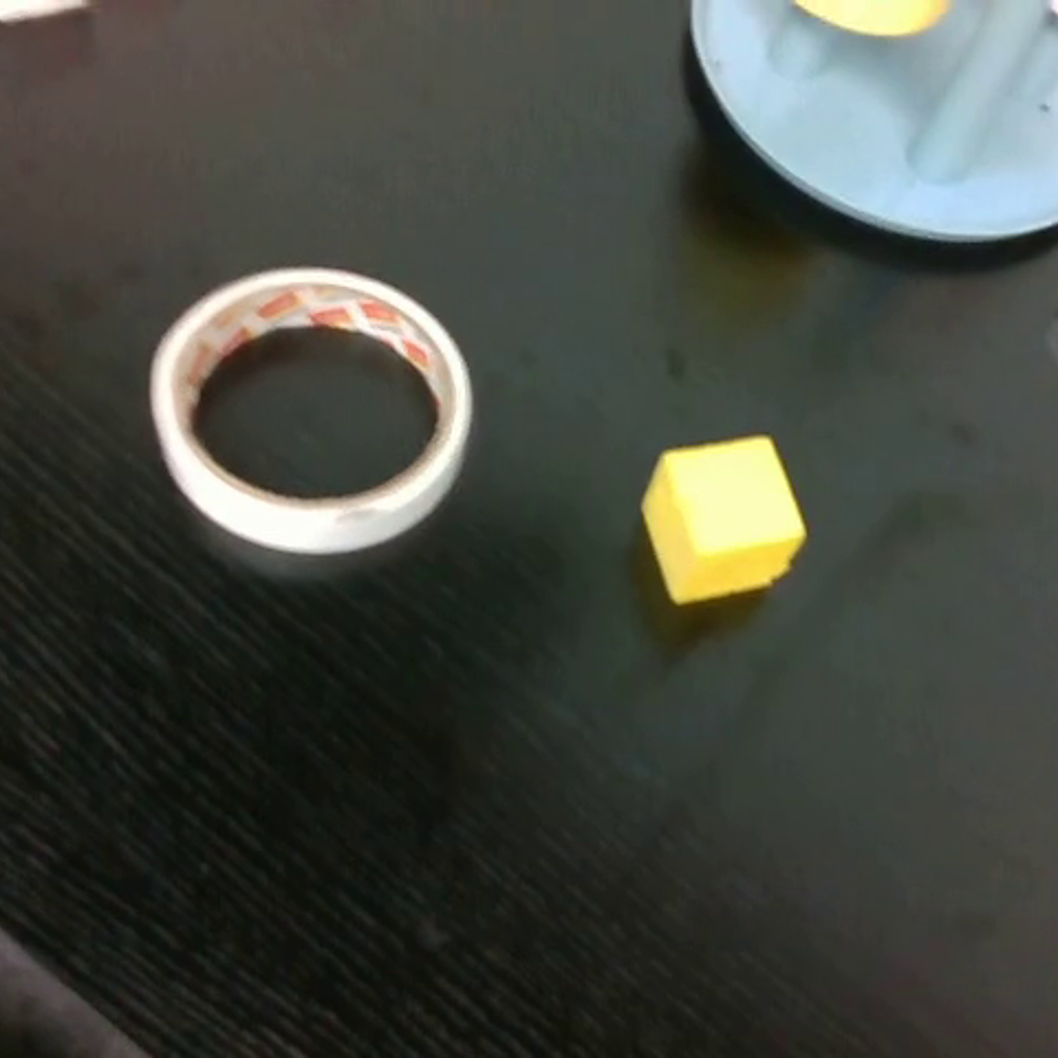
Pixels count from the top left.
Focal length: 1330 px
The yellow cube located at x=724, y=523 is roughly 4.5 cm across.
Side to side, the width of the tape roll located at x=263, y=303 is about 8.7 cm.
